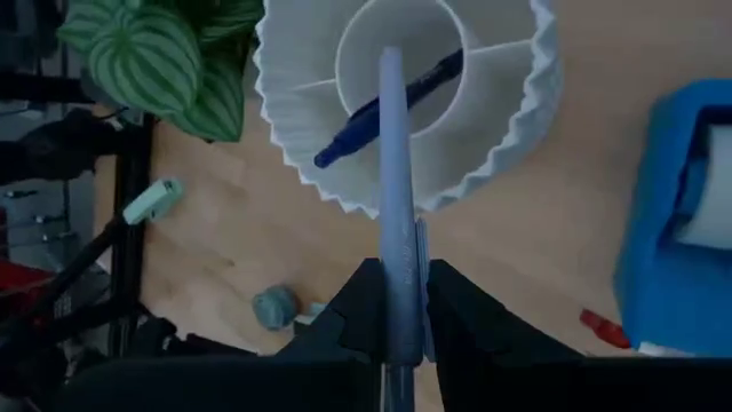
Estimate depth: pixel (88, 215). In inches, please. 84.4
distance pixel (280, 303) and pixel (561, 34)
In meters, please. 0.455
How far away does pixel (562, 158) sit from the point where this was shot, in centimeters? 32.8
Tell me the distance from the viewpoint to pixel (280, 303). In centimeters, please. 52.3
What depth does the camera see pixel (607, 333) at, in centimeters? 32.7
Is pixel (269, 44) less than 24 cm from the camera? yes
